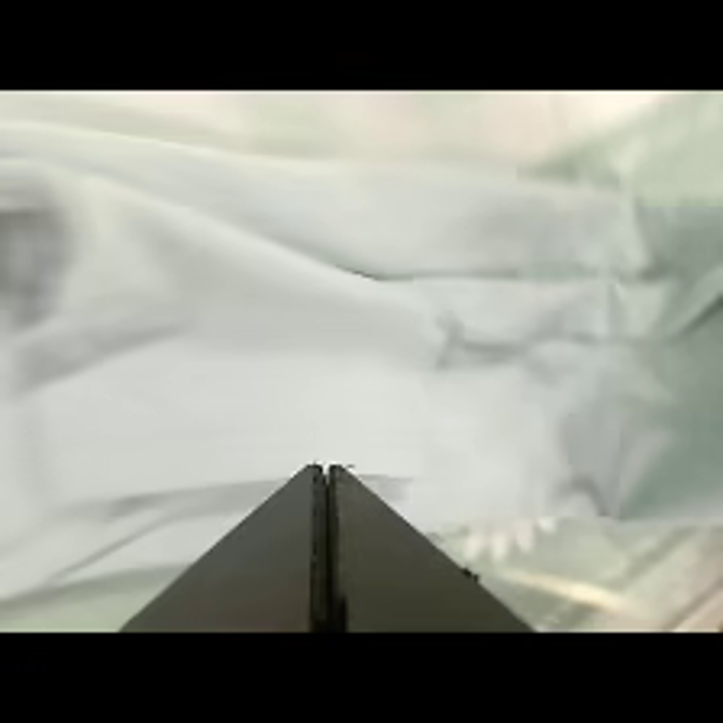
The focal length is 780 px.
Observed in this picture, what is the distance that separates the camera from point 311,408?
0.35 meters

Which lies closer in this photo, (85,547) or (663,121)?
(85,547)

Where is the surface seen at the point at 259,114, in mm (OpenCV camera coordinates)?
(-30, -102, 305)

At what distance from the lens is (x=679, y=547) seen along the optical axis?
1.702 feet

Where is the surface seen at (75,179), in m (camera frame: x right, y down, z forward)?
(-0.093, -0.070, 0.277)

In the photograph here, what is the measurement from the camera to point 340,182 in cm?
33.3

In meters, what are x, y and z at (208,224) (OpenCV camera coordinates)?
(-0.051, -0.059, 0.307)

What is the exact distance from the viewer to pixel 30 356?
0.29 meters

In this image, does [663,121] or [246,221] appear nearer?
[246,221]

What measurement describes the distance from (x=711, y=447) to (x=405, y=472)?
0.25 m

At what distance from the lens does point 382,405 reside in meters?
0.37

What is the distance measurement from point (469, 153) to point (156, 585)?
24.2 cm

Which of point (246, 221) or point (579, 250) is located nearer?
point (246, 221)

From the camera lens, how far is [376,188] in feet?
1.12

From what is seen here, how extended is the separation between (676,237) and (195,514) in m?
0.32

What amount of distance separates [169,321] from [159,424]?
43 millimetres

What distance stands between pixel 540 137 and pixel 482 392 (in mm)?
131

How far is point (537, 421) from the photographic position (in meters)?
0.43

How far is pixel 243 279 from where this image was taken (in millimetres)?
321

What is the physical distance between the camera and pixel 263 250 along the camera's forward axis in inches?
12.69

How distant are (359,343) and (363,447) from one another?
0.05 m
